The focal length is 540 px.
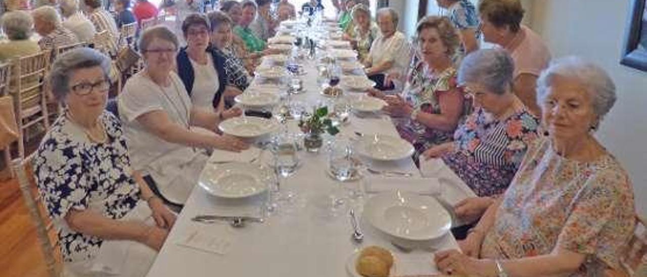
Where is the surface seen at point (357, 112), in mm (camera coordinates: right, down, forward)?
(168, -130, 2723)

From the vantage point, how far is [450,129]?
259 centimetres

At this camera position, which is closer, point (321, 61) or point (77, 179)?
point (77, 179)

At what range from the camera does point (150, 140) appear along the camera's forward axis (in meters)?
2.25

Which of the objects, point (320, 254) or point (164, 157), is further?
point (164, 157)

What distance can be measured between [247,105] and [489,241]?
4.60 feet

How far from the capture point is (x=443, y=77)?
259 cm

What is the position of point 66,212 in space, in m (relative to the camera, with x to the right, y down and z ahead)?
(-0.75, 0.21, 1.58)

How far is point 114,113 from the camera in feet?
7.41

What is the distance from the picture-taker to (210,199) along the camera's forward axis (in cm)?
160

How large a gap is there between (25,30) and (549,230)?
12.9 ft

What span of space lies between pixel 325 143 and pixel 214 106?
1.27 metres

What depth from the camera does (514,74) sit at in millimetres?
2316

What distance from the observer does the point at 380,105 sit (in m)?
2.76

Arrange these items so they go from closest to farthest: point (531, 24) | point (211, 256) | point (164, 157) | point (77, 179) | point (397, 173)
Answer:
point (211, 256) → point (77, 179) → point (397, 173) → point (164, 157) → point (531, 24)

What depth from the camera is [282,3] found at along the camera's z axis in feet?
24.8

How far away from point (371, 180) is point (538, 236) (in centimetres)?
53

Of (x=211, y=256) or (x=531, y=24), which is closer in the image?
(x=211, y=256)

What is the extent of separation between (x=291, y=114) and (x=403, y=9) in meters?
6.79

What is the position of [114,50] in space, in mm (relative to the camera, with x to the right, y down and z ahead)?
(-2064, -873, 5379)

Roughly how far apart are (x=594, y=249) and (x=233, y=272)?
0.86 metres

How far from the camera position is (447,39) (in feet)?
8.98

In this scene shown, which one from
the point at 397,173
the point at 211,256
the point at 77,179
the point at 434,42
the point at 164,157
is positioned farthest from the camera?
the point at 434,42
